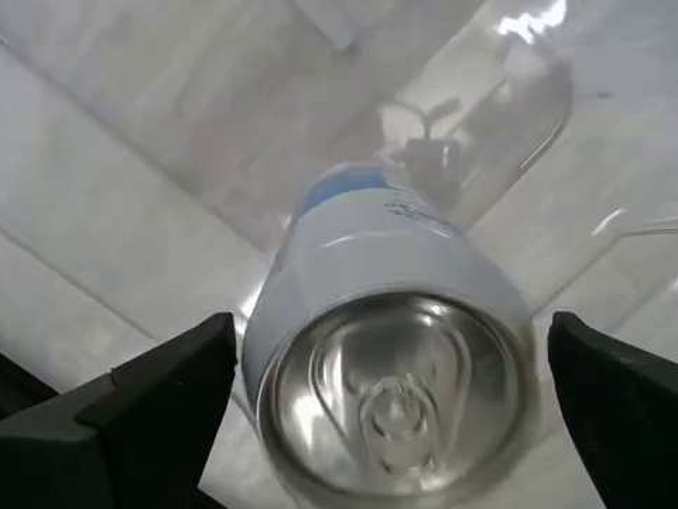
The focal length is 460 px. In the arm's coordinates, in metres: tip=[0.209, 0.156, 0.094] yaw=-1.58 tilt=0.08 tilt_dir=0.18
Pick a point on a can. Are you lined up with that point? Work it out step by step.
Can: at (391, 386)
Where the gripper would land: (394, 338)
Gap right in the picture: about -0.002 m
Gap up in the picture: about -0.003 m
Picture right, in the arm's axes = (cos(yaw), sin(yaw)) = (cos(-1.58), sin(-1.58)) = (-0.009, -1.000)
Picture up, in the arm's axes = (-sin(yaw), cos(yaw)) = (1.000, -0.009)
Move = gap right * picture right + gap up * picture up = -0.002 * (-0.009, -1.000) + (-0.003) * (1.000, -0.009) = (-0.003, 0.002) m
Goal = tip + move = (0.209, 0.156) + (-0.003, 0.002) = (0.206, 0.158) m
Distance to move = sqrt((-0.003)^2 + 0.002^2) = 0.004 m
Lined up (within 0.02 m)? 0.004 < 0.02, so yes
